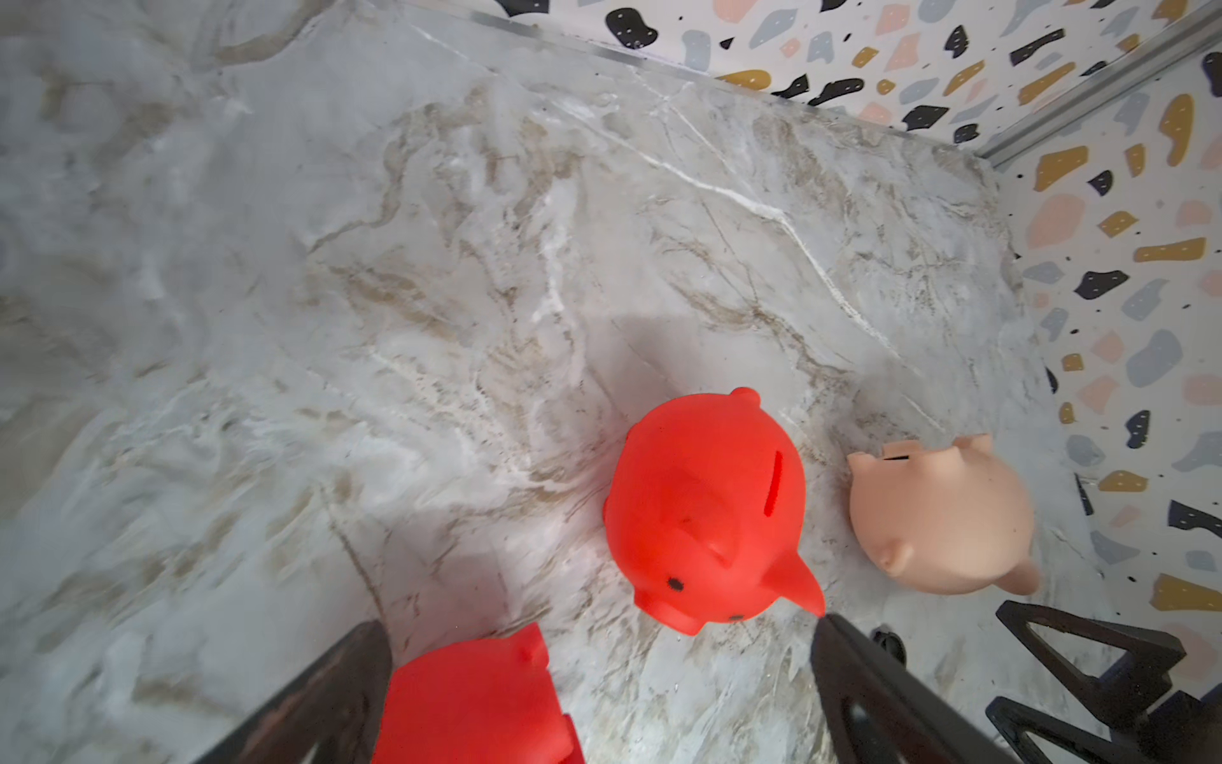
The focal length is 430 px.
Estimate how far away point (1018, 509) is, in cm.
28.6
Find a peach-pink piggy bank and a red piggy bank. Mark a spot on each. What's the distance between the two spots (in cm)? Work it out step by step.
Peach-pink piggy bank: at (939, 507), depth ≈ 28.4 cm
Red piggy bank: at (706, 502), depth ≈ 19.2 cm
Offset across the image ≈ 17.8 cm
Depth offset = 28.4 - 19.2 = 9.2 cm
Straight-line distance = sqrt(offset across the image^2 + depth offset^2) = sqrt(17.8^2 + 9.2^2) = 20.0 cm
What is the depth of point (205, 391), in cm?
20.8
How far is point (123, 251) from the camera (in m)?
0.205
